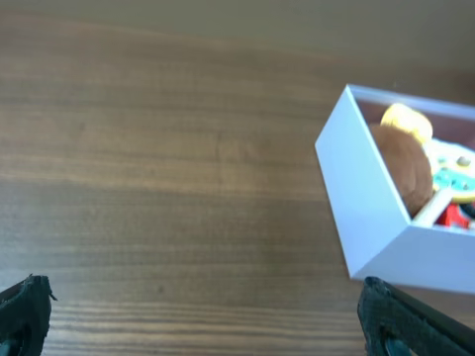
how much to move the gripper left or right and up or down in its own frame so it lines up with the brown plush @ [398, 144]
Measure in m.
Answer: 0.184 m right, then 0.033 m down
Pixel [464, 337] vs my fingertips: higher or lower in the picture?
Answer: Lower
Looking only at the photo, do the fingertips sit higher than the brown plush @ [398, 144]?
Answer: No
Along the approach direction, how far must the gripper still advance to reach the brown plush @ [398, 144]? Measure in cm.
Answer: About 21.9 cm
